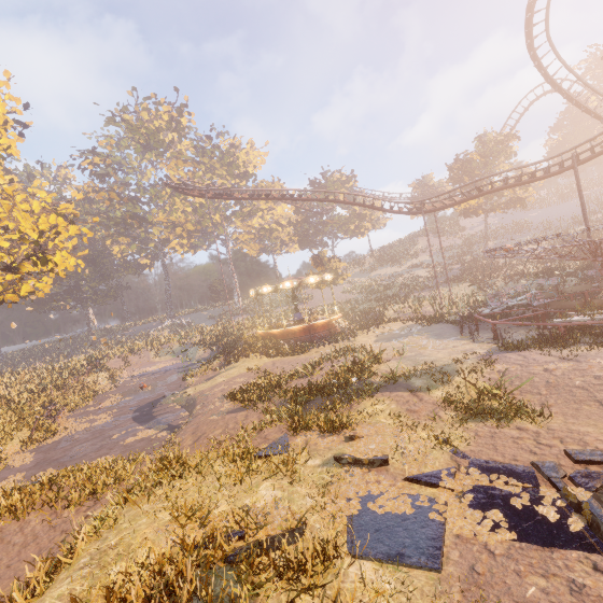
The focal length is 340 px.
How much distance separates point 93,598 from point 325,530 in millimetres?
3527

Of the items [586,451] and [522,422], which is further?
[522,422]

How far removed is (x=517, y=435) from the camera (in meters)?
7.83

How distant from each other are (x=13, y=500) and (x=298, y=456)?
694cm

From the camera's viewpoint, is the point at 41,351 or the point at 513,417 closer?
the point at 513,417

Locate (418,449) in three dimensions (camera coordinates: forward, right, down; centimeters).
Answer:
(766, 256, 324)

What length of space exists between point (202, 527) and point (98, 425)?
13806mm

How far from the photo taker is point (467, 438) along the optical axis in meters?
8.15

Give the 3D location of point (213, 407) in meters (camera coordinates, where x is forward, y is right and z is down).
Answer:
(14.14, -3.60, 4.33)

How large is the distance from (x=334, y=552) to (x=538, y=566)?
277cm

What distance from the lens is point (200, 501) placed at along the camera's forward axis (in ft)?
22.6

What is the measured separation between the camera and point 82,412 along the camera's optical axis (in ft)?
67.8

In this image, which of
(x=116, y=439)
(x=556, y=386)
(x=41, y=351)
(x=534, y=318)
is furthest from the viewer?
(x=41, y=351)

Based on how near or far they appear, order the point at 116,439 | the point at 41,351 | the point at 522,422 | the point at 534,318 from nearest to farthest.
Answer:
the point at 522,422 → the point at 116,439 → the point at 534,318 → the point at 41,351

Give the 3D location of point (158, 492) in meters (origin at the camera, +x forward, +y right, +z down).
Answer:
(7.32, -3.02, 4.03)

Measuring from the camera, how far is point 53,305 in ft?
175

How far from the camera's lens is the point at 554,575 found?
4.41 m

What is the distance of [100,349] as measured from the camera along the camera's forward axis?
2054 inches

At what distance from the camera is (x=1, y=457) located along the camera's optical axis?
582 inches

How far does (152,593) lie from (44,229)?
76.3ft

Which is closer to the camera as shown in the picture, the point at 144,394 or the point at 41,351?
the point at 144,394

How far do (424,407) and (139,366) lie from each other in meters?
33.5

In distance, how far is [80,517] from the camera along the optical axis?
25.6 ft
